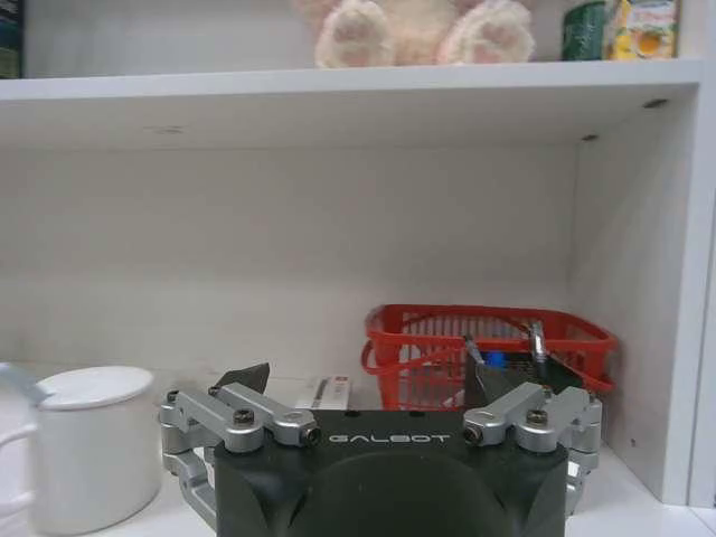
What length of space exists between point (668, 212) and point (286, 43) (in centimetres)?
48.3

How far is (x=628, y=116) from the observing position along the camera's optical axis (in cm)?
40.8

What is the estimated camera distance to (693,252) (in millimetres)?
327

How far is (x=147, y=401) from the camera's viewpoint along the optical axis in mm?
337

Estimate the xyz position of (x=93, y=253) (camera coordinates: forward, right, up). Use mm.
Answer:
(648, -385, 29)

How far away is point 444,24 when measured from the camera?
42.0 centimetres

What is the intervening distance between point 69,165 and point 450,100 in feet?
1.857

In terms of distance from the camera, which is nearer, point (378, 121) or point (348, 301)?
point (378, 121)

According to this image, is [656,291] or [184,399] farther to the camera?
[656,291]

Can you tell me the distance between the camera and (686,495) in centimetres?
34.5

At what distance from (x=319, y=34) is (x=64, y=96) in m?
0.251

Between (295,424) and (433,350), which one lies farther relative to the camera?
(433,350)

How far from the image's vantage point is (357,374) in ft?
2.008

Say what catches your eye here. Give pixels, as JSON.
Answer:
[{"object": "red basket", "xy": [492, 352]}]

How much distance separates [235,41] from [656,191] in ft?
1.732

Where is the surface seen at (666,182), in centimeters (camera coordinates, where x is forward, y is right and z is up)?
(35.4, 25.7, 7.4)

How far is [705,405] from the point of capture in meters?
0.336

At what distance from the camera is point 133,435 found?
1.062 feet
